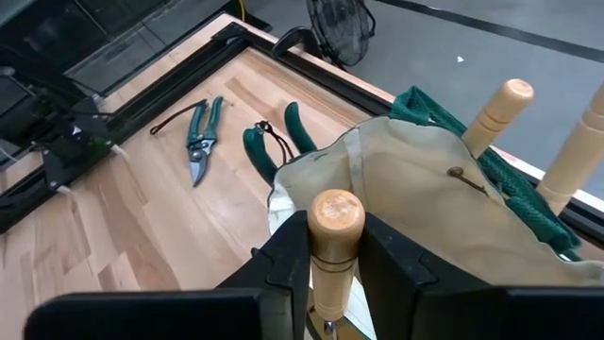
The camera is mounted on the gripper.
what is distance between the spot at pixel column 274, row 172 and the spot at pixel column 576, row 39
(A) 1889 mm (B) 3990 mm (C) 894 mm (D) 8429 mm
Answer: A
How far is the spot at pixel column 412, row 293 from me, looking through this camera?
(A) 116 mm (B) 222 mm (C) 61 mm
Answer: C
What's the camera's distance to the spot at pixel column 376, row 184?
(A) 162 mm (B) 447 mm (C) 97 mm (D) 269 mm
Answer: D
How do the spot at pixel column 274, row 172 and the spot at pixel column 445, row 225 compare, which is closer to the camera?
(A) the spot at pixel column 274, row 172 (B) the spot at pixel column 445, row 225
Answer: A
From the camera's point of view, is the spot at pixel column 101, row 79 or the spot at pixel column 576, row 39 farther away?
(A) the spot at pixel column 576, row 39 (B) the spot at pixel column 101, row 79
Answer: B
